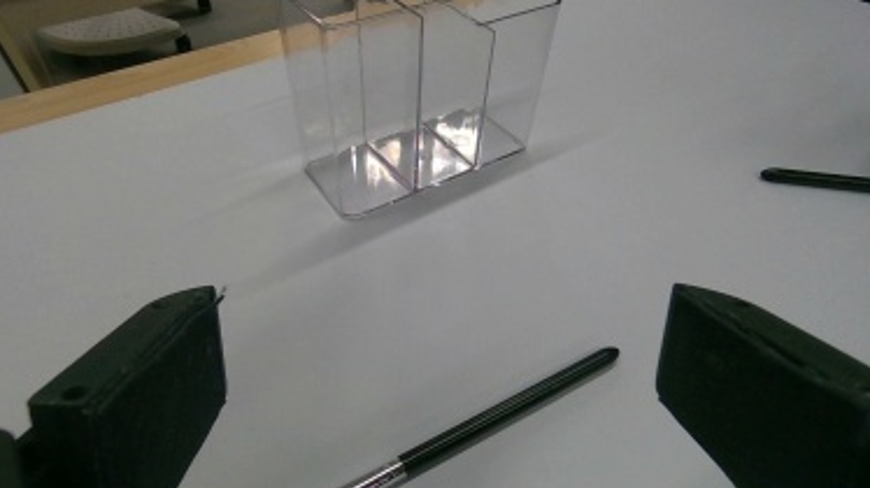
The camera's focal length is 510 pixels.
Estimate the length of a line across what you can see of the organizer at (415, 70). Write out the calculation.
Real size ≈ 13.1 cm
Edge pixels: (296, 108), (533, 108)
Size in pixels = 533 - 296 = 237 px
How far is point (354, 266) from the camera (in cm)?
24.5
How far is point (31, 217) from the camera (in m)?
0.27
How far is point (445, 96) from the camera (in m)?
0.24
